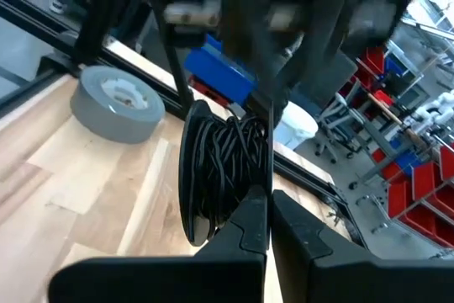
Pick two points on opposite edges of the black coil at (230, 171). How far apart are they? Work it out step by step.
Physical size ≈ 3.2 cm
Edge pixels: (195, 172), (266, 171)
Size in the image = sqrt((266 - 195)^2 + (172 - 171)^2) = 71 px
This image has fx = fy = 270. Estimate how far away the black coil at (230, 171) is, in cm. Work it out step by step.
Distance from the camera = focal length * physical size / size in the image = 270 * 3.2 / 71 = 12.2 cm
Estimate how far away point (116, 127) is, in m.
0.400
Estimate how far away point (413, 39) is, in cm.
457.2
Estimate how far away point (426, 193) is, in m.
2.688
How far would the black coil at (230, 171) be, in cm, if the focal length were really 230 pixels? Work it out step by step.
Distance from the camera = focal length * physical size / size in the image = 230 * 3.2 / 71 = 10.4 cm
